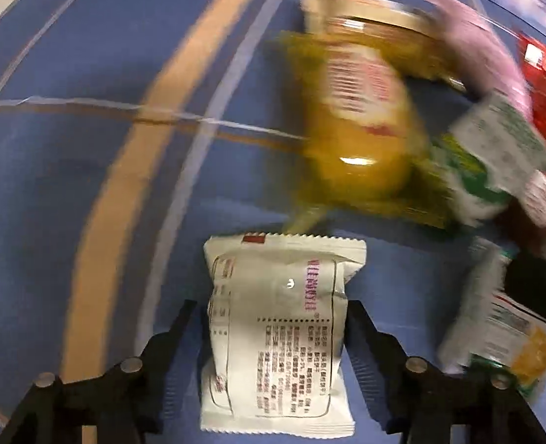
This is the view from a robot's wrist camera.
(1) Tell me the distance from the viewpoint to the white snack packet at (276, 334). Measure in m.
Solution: 0.091
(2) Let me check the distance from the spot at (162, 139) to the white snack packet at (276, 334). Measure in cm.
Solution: 10.4
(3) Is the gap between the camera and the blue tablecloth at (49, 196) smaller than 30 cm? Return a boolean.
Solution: True
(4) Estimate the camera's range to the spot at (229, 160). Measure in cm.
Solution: 13.4
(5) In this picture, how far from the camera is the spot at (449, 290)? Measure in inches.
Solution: 4.7
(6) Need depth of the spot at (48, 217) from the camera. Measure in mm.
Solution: 123
